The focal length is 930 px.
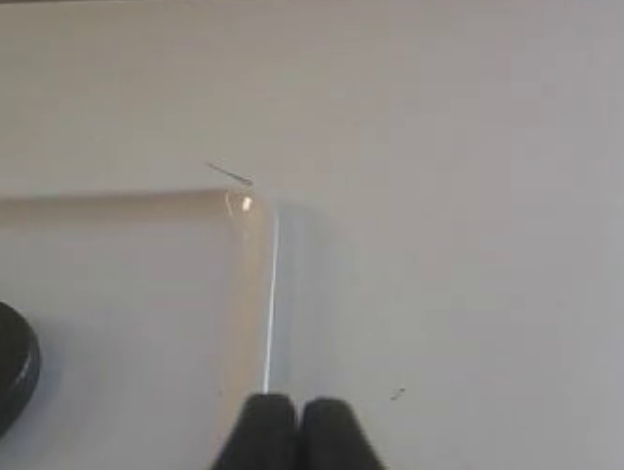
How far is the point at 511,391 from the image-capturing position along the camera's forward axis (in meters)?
0.344

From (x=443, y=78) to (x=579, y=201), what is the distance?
0.477ft

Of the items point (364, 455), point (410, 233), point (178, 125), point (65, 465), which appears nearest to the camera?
point (364, 455)

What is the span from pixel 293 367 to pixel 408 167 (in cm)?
15.2

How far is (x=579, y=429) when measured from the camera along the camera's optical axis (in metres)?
0.327

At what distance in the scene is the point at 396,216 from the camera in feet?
1.442

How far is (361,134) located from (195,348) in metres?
0.180

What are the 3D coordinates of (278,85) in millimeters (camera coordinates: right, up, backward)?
(-21, 90, -560)

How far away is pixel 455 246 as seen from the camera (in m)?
0.418

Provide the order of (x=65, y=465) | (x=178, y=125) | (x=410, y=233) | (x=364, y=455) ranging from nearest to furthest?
(x=364, y=455)
(x=65, y=465)
(x=410, y=233)
(x=178, y=125)

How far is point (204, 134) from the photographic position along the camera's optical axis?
517 millimetres

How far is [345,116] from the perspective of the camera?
1.716 feet

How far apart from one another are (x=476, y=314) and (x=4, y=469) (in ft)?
0.619

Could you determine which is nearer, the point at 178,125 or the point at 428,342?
the point at 428,342

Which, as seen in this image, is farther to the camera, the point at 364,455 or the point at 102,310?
the point at 102,310

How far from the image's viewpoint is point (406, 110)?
20.64 inches

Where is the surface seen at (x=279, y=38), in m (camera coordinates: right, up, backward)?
(-0.021, 0.131, -0.616)

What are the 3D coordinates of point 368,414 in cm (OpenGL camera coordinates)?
(2.1, -6.5, -34.0)

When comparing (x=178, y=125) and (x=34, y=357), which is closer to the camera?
(x=34, y=357)

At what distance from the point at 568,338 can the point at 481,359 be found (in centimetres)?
3.6

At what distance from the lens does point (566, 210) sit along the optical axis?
17.10 inches

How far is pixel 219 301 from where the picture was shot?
0.398 metres

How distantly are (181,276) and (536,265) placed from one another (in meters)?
0.155
